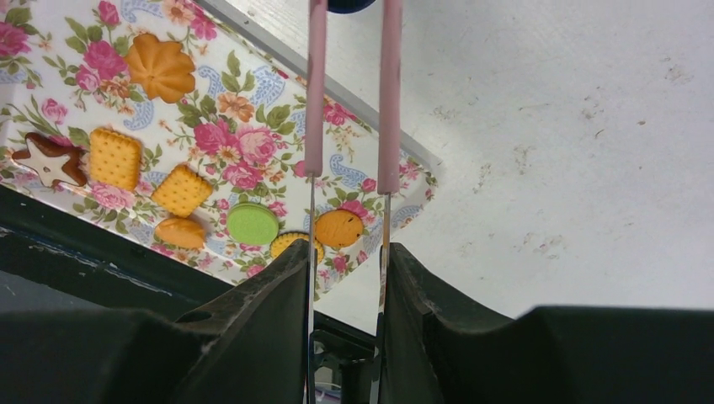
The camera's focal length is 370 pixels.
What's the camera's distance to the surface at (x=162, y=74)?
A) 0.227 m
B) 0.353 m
A)
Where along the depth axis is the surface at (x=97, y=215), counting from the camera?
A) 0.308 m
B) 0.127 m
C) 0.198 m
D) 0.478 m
A)
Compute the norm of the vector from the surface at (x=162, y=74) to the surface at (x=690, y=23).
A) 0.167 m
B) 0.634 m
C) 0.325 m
C)
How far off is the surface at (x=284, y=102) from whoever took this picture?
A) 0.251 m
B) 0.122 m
A)
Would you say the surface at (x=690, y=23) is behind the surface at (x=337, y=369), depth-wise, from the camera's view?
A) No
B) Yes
A)
